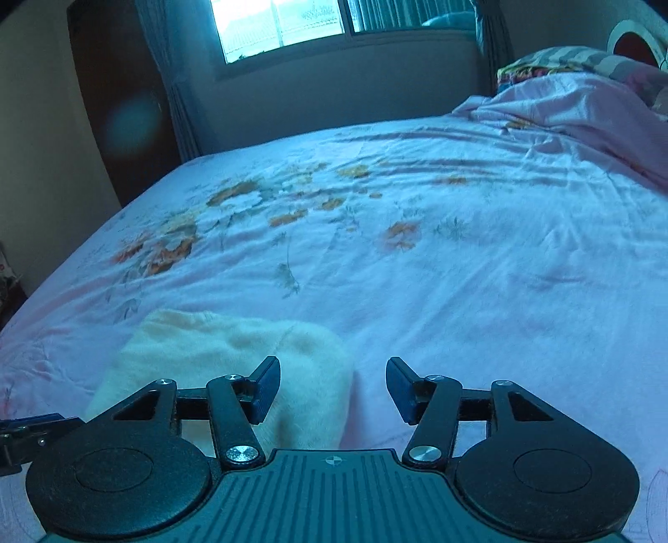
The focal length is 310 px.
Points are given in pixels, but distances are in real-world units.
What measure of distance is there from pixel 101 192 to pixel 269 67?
1756mm

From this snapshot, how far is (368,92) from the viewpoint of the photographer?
60.75 inches

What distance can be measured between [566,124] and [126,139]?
8.769 ft

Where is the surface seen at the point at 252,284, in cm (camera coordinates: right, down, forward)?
(-9.0, -0.4, 34.0)

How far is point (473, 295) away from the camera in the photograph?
0.26m

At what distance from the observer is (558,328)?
204 millimetres

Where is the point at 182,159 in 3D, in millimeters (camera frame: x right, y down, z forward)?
(-1017, -869, 1799)

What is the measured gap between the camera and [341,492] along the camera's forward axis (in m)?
0.05

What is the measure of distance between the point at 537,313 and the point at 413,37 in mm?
1852

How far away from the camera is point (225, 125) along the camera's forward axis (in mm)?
1746

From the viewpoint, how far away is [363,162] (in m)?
0.62

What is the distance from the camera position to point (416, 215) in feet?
1.28

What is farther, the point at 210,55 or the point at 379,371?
the point at 210,55

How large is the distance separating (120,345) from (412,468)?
369 mm

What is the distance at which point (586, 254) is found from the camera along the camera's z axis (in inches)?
10.25

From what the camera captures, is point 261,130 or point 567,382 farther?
point 261,130

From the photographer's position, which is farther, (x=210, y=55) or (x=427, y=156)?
(x=210, y=55)
